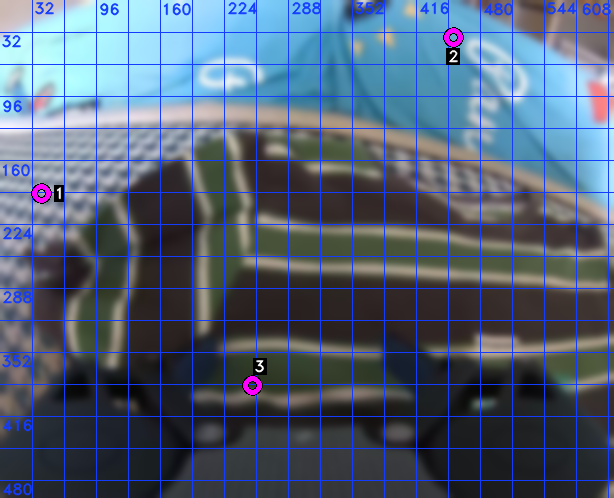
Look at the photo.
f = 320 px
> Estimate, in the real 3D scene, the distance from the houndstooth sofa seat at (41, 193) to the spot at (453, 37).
Approximately 17.5 in.
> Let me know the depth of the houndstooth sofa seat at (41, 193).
Approximately 8.8 in.
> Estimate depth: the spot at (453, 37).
Approximately 9.9 in.
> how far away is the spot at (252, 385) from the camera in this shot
Approximately 5.3 in.
